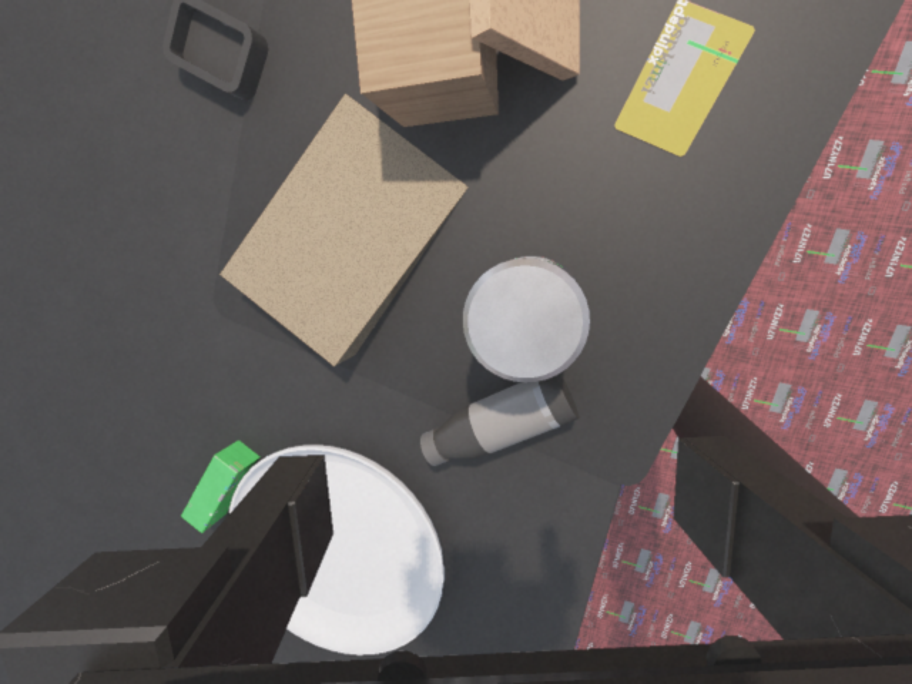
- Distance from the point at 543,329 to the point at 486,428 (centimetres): 12.3
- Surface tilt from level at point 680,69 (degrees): 0
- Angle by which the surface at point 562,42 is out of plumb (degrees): 31
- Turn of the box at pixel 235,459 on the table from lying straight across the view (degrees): 55
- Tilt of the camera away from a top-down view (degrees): 18
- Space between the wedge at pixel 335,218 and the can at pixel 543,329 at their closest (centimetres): 6.2
